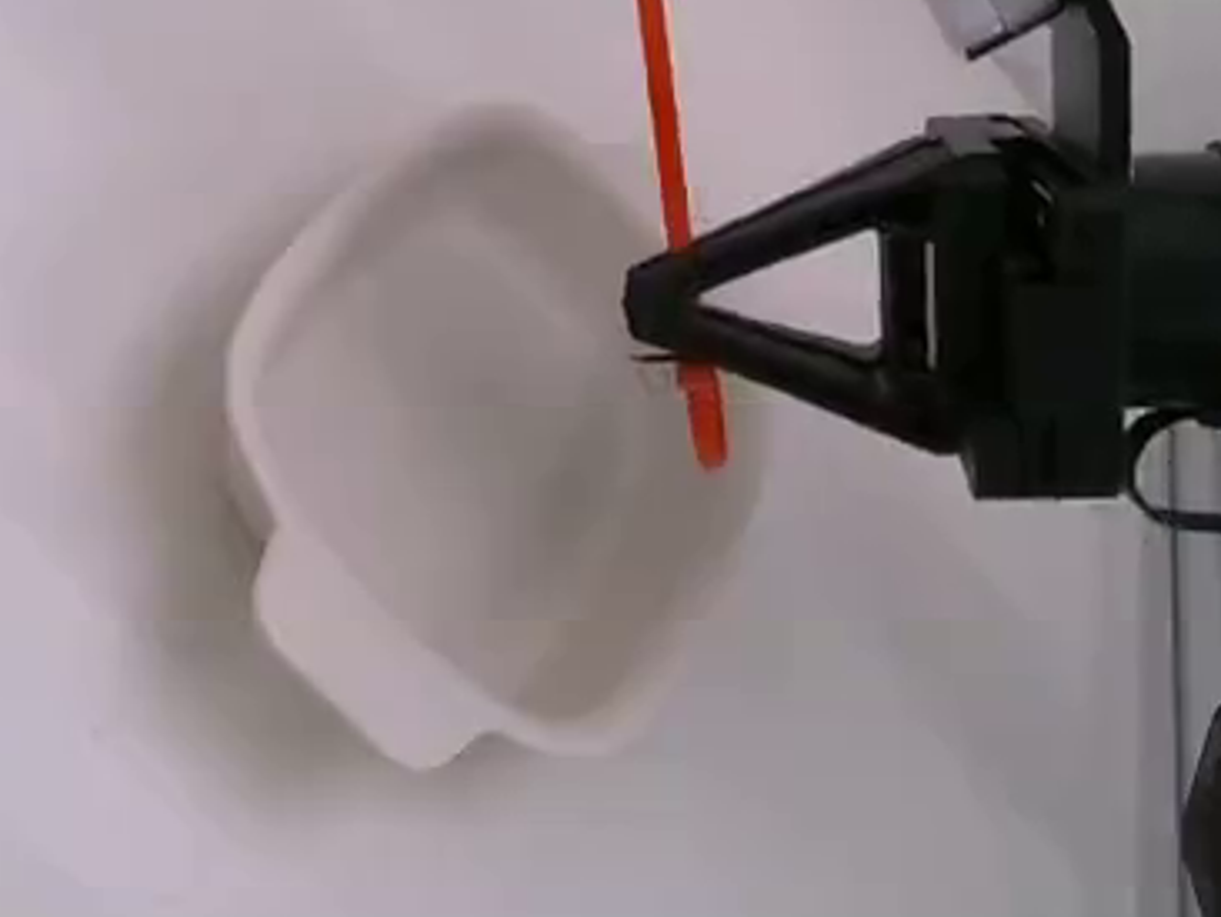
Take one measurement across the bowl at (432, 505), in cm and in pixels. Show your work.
Physical size: about 15.5 cm
Edge pixels: (347, 192), (605, 749)
Size in the image = sqrt((605 - 347)^2 + (749 - 192)^2) = 614 px
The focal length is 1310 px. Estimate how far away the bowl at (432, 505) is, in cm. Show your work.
Distance from the camera = focal length * physical size / size in the image = 1310 * 15.5 / 614 = 33.1 cm
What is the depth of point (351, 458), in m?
0.349
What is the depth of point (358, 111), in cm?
42.4
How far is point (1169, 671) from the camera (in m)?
0.584
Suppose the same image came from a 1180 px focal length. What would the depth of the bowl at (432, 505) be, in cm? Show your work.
Distance from the camera = focal length * physical size / size in the image = 1180 * 15.5 / 614 = 29.8 cm
